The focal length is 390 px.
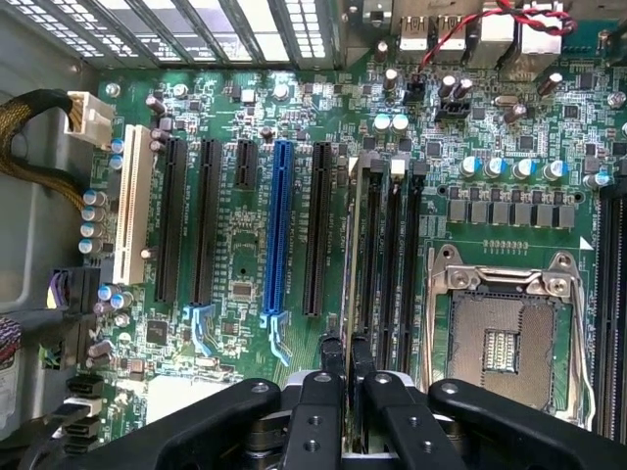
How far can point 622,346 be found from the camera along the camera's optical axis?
0.601ft

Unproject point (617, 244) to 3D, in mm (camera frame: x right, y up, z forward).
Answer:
(148, -2, 185)

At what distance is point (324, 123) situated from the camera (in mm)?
208

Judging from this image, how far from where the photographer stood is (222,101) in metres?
0.216

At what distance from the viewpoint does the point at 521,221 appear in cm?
18.8

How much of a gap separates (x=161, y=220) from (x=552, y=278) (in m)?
0.202

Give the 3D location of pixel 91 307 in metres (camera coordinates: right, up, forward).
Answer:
(-0.123, -0.038, 0.213)

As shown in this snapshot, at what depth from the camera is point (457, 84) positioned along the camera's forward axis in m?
0.198

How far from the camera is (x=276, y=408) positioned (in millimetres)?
102

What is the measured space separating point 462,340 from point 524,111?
0.381ft

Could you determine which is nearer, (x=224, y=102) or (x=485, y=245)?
(x=485, y=245)

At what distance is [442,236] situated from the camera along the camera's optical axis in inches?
7.78

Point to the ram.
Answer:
[350,246]

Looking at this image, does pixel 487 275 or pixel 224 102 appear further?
pixel 224 102

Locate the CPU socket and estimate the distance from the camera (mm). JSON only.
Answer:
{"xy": [502, 338], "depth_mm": 191}

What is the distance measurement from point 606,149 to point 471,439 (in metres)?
0.171

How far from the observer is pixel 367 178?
0.651ft

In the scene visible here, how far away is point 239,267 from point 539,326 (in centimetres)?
15.6
